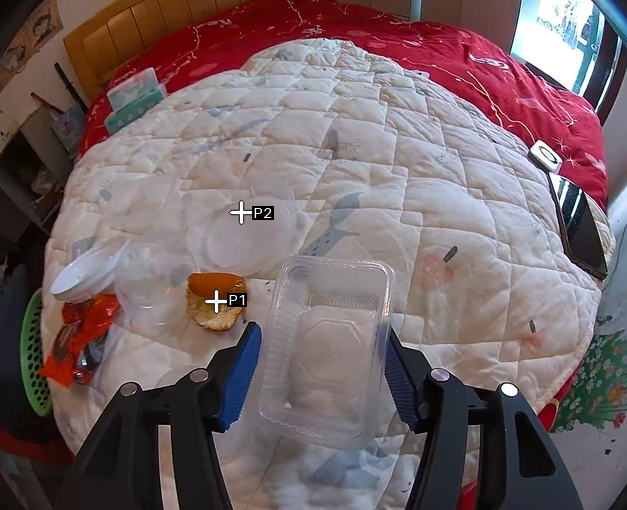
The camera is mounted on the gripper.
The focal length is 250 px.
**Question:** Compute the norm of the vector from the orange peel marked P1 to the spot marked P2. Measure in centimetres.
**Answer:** 8.9 centimetres

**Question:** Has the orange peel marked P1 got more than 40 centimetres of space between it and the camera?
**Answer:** nope

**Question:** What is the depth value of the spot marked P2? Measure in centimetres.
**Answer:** 21.2 centimetres

